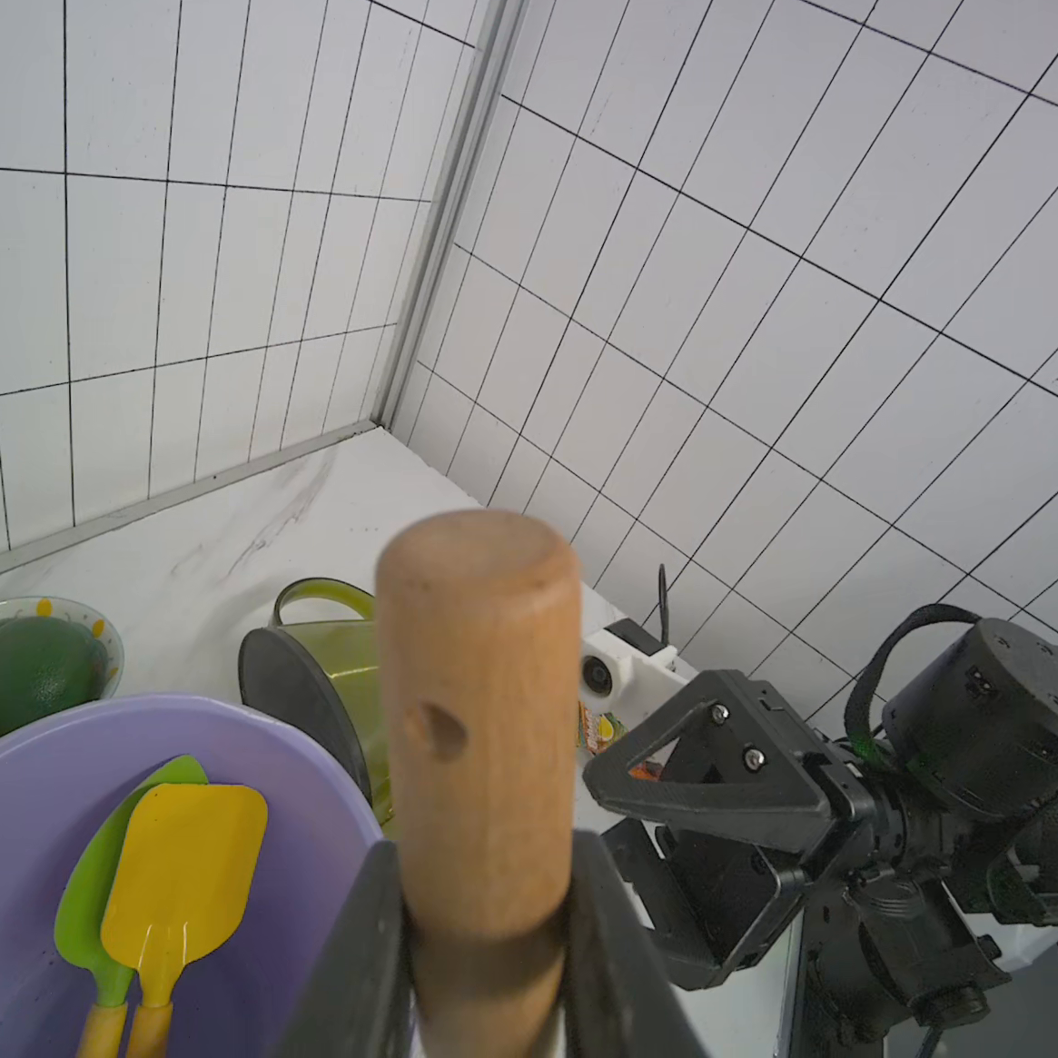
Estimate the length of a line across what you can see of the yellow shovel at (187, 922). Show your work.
Actual size ≈ 5.8 cm
Edges: (108, 900), (231, 934)
Apparent size = √((231 - 108)² + (934 - 900)²) = 128 px
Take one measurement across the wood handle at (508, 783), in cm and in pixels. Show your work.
Actual size ≈ 2.0 cm
Edges: (391, 783), (573, 783)
Apparent size = 573 - 391 = 182 px
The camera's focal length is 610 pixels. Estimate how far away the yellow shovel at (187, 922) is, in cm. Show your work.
Depth = focal length × actual size / apparent size = 610 × 5.8 / 128 = 27.6 cm
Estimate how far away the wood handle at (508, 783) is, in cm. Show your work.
Depth = focal length × actual size / apparent size = 610 × 2.0 / 182 = 6.7 cm
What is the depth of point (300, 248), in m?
0.64
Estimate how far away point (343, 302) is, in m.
0.74
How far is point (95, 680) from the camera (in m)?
0.42
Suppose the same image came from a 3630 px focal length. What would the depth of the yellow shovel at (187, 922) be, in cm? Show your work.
Depth = focal length × actual size / apparent size = 3630 × 5.8 / 128 = 164.5 cm
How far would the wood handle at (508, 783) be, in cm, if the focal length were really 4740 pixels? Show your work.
Depth = focal length × actual size / apparent size = 4740 × 2.0 / 182 = 52.1 cm
